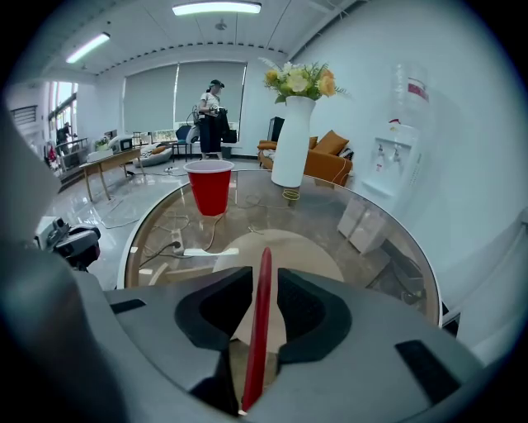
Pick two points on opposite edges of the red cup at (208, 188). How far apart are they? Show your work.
True size ≈ 9.1 cm
Opposite edges: (208, 159), (208, 216)
Size in pixels = 216 - 159 = 57 px
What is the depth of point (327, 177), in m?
1.083
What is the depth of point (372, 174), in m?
0.646
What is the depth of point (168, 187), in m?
1.242
